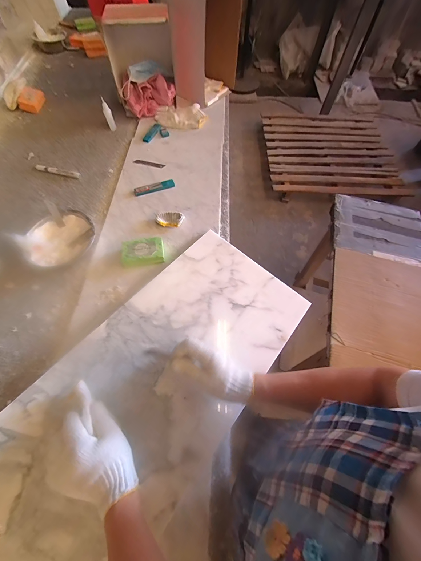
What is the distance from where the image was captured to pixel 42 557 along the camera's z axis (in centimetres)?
32.1

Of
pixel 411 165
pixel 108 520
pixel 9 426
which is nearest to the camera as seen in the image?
pixel 108 520

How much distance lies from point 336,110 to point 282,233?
4.816 ft

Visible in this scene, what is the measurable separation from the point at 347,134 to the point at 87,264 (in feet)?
7.590

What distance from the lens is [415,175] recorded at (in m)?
1.942

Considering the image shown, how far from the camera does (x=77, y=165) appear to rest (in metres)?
0.748

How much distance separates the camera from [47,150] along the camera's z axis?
0.767 m

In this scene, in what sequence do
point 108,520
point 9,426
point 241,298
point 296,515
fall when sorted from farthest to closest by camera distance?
point 241,298
point 9,426
point 108,520
point 296,515

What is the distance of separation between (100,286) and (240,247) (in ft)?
3.773

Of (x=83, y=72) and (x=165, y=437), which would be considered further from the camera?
(x=83, y=72)

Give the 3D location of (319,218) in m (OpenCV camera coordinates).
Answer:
(0.750, -0.426, 1.701)

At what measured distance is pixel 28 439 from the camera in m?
0.379

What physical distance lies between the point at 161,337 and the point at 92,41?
4.250 ft

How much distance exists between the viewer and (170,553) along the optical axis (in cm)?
35.0

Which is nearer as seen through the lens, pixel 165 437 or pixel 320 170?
pixel 165 437

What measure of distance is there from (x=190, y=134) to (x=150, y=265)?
52.3 cm

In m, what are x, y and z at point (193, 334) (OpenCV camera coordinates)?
(-0.034, 0.108, 0.488)

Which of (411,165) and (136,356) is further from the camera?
(411,165)

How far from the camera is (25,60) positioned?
1034 millimetres

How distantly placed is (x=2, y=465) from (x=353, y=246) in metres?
0.959

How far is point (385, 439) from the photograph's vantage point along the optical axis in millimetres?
201

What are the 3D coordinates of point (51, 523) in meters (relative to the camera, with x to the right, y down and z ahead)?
(-0.219, 0.334, 0.339)

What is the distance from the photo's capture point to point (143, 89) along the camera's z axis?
82.2 cm
